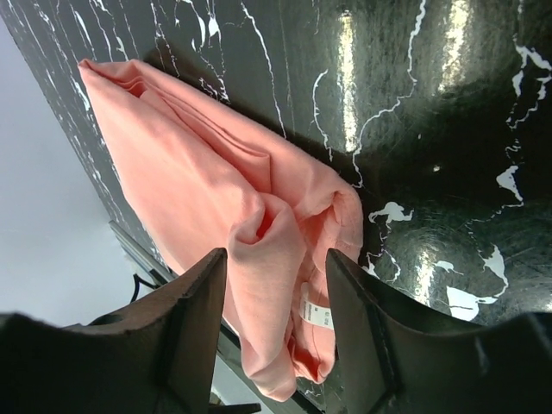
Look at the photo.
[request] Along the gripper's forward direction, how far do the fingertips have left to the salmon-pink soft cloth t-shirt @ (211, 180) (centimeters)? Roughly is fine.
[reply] about 5 cm
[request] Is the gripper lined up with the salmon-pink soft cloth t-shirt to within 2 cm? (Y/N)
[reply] N
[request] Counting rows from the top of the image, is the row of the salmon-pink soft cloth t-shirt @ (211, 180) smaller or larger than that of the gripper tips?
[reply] smaller
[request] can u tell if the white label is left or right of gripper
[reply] right
